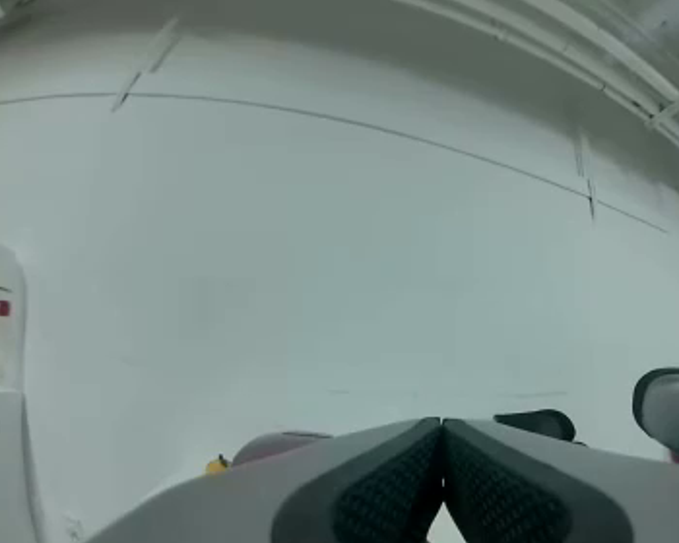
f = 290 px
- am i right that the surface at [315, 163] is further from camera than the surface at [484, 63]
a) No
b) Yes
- a)
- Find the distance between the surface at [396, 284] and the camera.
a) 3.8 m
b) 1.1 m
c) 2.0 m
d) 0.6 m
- b)
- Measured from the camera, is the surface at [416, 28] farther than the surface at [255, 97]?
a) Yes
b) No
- a)
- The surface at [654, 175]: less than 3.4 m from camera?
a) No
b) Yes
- b)
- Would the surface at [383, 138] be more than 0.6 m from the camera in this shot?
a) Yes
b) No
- a)
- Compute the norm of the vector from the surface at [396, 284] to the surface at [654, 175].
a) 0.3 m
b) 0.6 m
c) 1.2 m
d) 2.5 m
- d)
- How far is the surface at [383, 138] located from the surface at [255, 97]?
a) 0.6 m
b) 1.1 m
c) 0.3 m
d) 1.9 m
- a)
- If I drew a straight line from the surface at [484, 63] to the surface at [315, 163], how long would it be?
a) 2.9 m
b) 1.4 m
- b)
